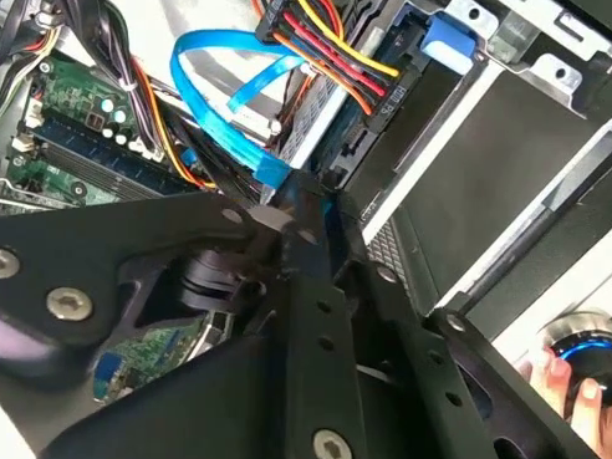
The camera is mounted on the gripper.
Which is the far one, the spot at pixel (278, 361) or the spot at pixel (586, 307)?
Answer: The spot at pixel (586, 307).
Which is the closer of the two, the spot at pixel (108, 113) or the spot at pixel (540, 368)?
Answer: The spot at pixel (108, 113).
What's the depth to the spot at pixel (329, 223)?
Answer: About 14.6 centimetres.
